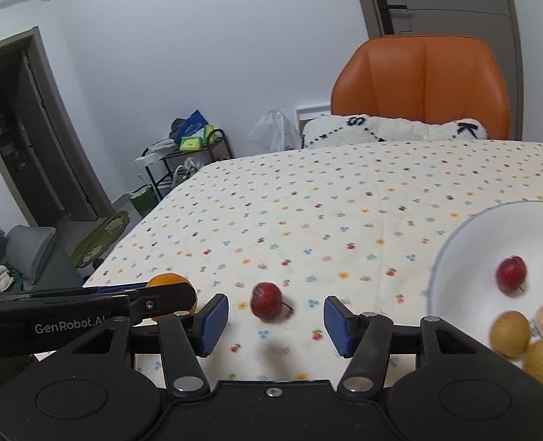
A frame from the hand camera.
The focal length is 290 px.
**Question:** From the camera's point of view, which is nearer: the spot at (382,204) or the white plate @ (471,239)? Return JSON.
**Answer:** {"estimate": "white plate @ (471,239)"}

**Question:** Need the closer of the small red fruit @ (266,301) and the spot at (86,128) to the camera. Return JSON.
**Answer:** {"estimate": "small red fruit @ (266,301)"}

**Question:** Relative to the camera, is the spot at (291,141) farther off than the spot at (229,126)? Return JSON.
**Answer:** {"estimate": false}

